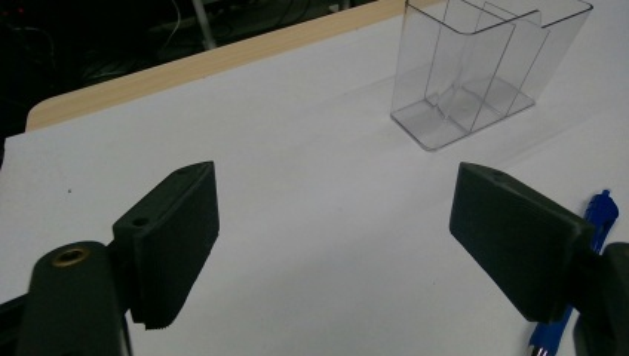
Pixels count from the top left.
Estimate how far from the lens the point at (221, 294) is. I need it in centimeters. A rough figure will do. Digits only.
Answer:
21
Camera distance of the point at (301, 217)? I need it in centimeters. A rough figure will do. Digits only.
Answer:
24
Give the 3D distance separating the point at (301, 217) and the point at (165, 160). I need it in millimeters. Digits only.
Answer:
138
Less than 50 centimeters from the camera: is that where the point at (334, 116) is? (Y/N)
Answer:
Y
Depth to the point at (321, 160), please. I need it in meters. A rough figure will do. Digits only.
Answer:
0.27
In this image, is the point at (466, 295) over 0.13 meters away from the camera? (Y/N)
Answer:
Y
